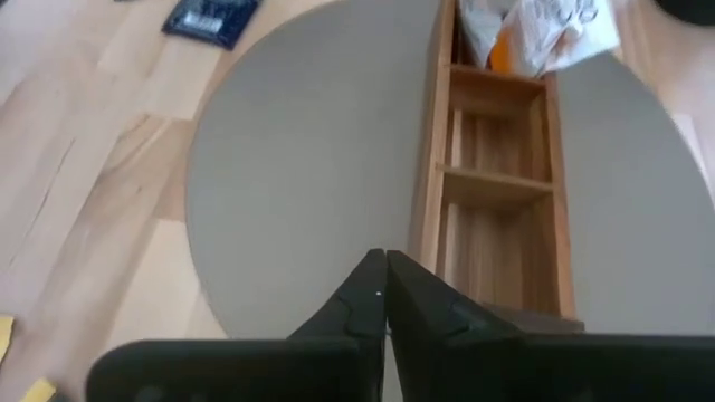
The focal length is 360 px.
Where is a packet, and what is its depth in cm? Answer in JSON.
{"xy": [212, 21], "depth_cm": 30.6}
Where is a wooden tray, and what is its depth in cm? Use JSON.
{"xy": [489, 221], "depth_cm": 23.8}
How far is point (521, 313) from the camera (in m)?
0.16
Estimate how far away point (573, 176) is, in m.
0.27
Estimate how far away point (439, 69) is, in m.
0.23
